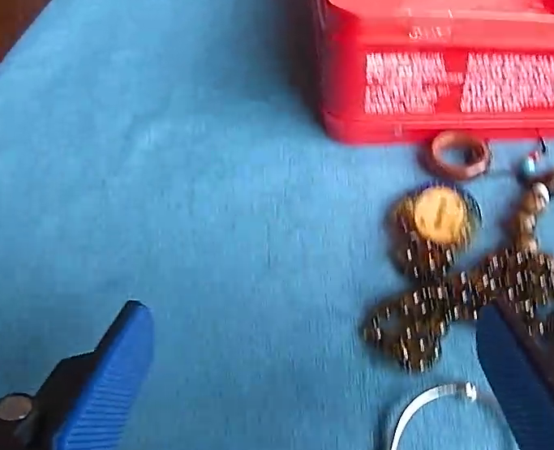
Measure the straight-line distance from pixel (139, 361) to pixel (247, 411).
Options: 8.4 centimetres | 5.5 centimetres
5.5 centimetres
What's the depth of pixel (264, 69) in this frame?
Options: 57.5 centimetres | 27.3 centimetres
27.3 centimetres
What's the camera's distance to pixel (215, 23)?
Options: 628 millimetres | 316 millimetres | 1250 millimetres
316 millimetres
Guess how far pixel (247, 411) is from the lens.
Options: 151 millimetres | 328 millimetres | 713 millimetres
151 millimetres
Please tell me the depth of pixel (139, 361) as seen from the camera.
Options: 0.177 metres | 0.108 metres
0.108 metres
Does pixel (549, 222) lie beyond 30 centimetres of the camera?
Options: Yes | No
No
